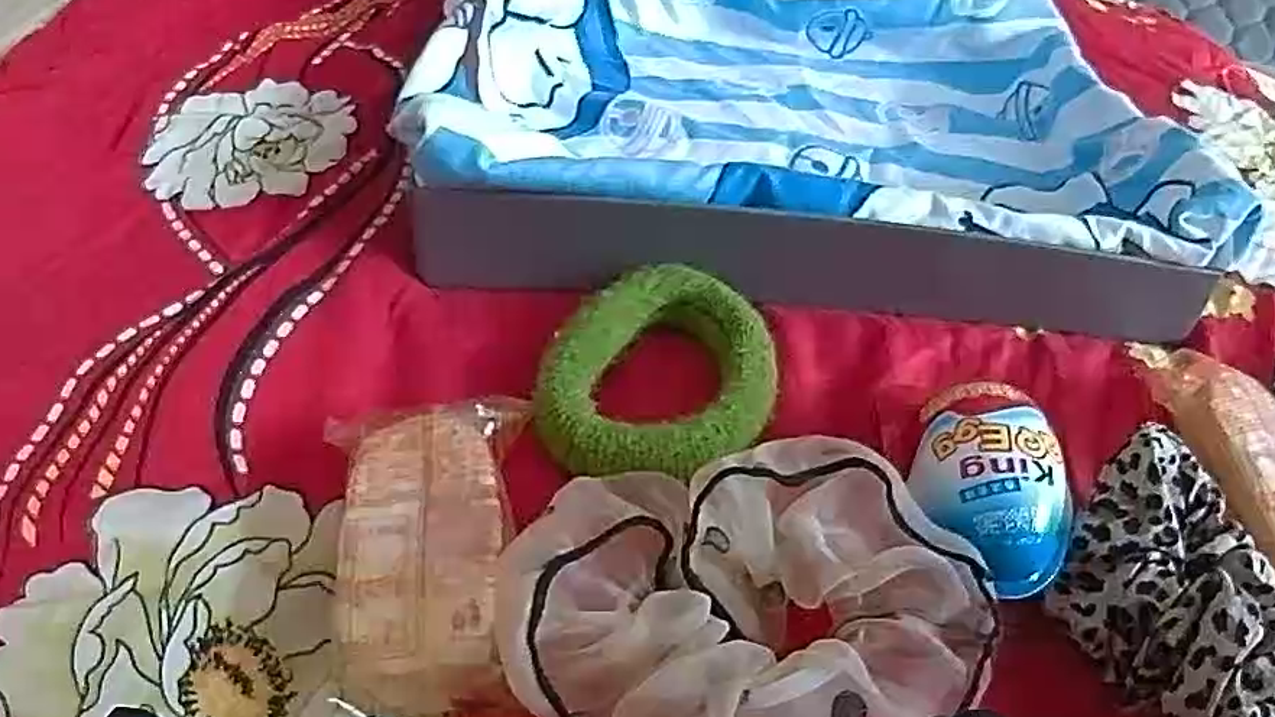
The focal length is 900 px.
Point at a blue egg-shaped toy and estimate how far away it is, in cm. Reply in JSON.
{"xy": [996, 495], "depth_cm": 20.3}
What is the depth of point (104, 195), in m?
0.303
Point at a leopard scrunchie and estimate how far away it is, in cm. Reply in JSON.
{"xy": [1199, 610], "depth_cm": 17.3}
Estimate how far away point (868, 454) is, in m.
0.203
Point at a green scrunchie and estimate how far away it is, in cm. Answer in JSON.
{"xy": [729, 350], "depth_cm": 26.4}
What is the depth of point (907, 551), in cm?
19.1
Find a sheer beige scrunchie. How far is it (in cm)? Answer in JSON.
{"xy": [649, 625], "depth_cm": 18.0}
